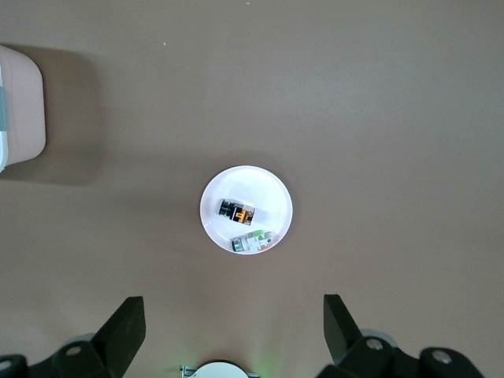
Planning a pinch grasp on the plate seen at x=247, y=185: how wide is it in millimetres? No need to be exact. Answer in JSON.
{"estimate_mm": 184}
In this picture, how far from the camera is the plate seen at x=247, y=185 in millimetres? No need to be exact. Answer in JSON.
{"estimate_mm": 610}
